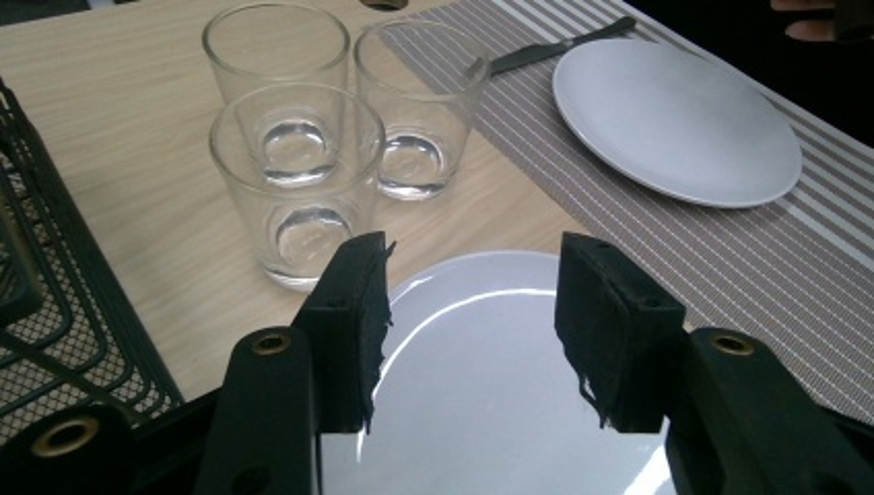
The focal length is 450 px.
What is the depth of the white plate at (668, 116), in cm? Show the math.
Real size ≈ 19.9 cm
Edges: (555, 71), (797, 175)
Apparent size = √((797 − 555)² + (175 − 71)²) = 263 px
Depth = focal length × real size / apparent size = 450 × 19.9 / 263 = 34.0 cm
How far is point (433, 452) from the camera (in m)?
0.198
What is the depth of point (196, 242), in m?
0.252
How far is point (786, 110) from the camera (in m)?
0.418
